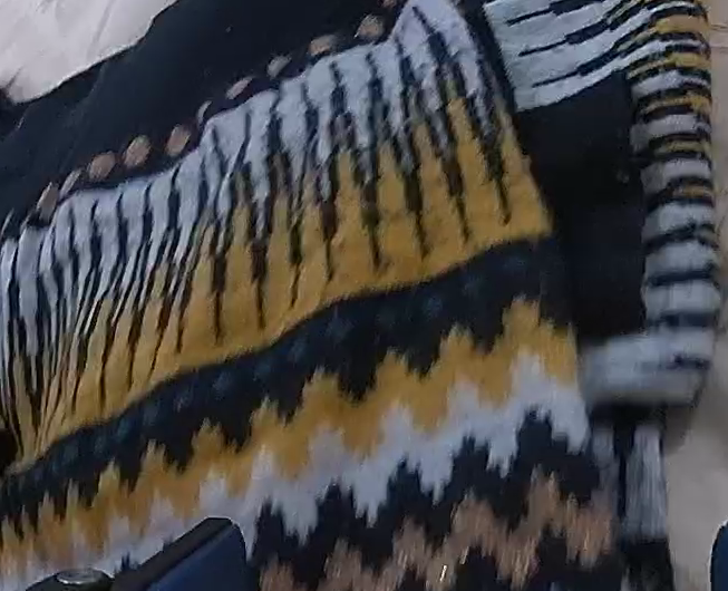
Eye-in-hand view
The surface at (627,76) appears at a camera distance of 7.6 inches.
Seen from the camera, the surface at (128,190) lies at a depth of 10.4 inches.
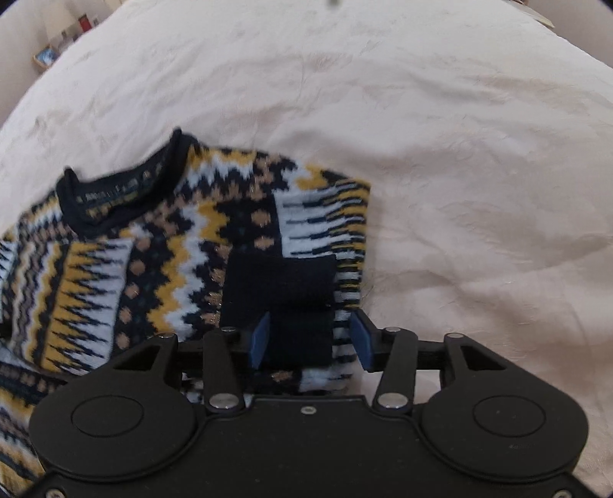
The surface at (503,131) appears at a camera distance of 7.4 inches.
Seen from the camera, the surface at (108,140) lies at a depth of 10.4 inches.
